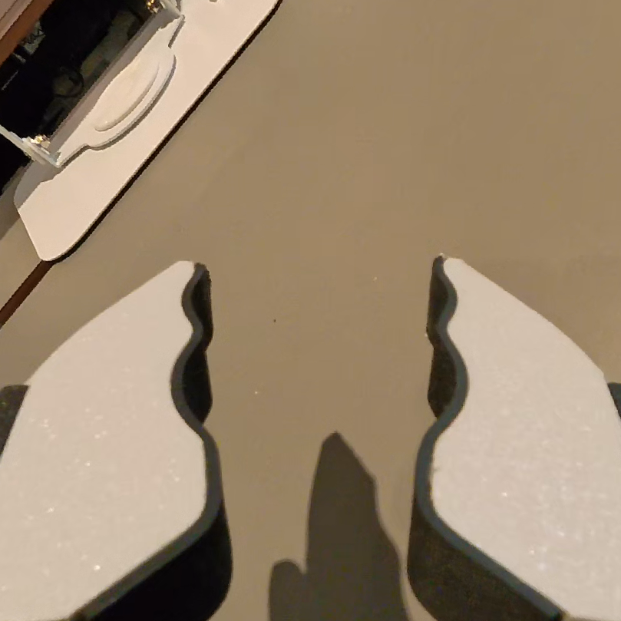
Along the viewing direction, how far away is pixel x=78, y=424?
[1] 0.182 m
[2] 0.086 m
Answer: [2] 0.086 m
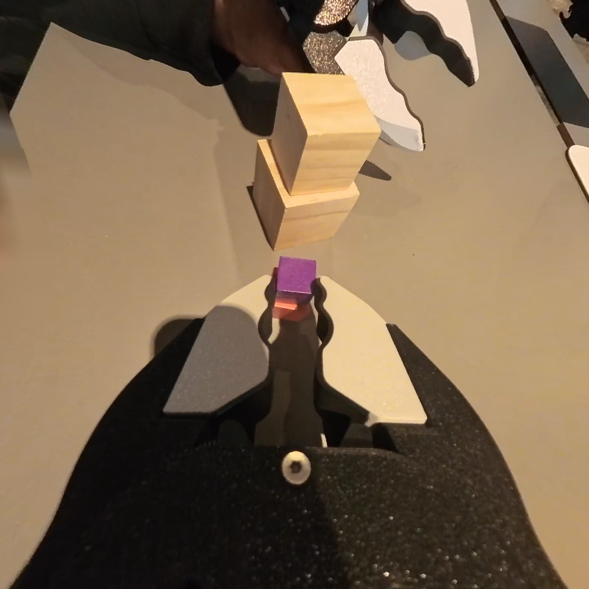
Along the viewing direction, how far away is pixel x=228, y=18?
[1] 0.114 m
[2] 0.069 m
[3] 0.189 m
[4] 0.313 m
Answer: [3] 0.189 m
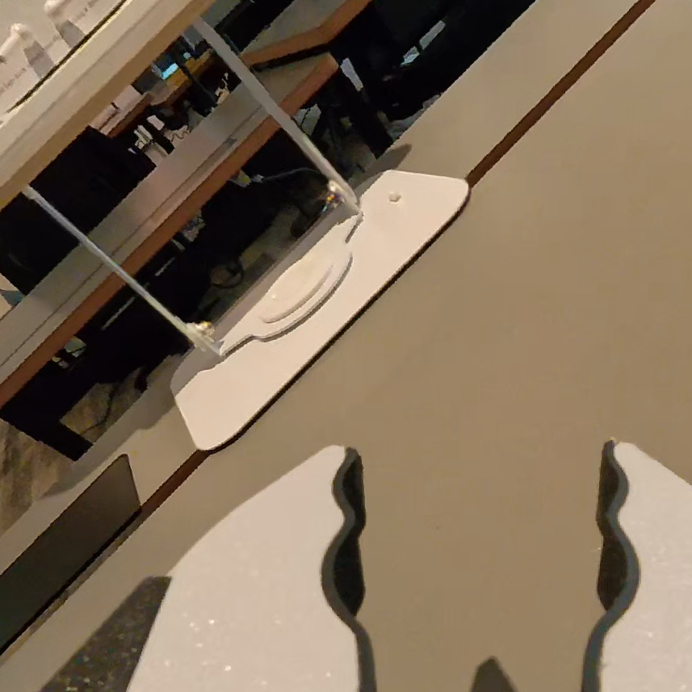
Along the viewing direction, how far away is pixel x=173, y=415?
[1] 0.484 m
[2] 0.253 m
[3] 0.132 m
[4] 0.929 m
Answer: [1] 0.484 m
